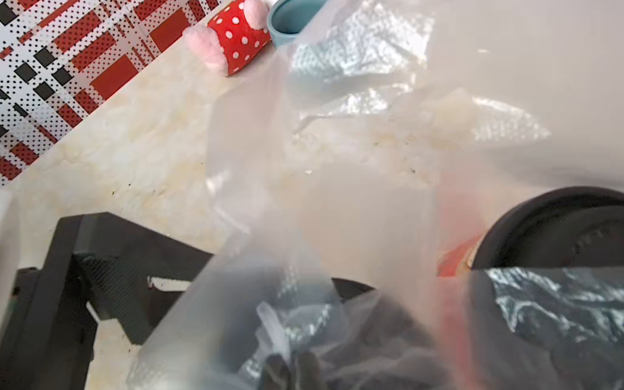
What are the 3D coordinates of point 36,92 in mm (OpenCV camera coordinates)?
(-388, -134, 532)

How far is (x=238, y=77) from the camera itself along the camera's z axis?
0.494 meters

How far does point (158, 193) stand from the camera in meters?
0.436

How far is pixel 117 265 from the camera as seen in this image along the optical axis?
146 mm

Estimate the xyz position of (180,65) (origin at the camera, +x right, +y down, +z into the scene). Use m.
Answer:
(-0.184, -0.170, 0.541)

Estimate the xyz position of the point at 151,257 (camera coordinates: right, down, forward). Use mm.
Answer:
(-61, 22, 151)

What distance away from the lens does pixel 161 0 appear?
595 mm

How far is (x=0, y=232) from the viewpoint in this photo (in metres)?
0.071

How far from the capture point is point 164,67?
547 millimetres

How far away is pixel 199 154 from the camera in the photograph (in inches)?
17.72

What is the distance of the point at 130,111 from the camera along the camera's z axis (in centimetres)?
51.8

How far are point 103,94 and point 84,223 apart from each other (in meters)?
0.540

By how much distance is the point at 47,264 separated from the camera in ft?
0.445
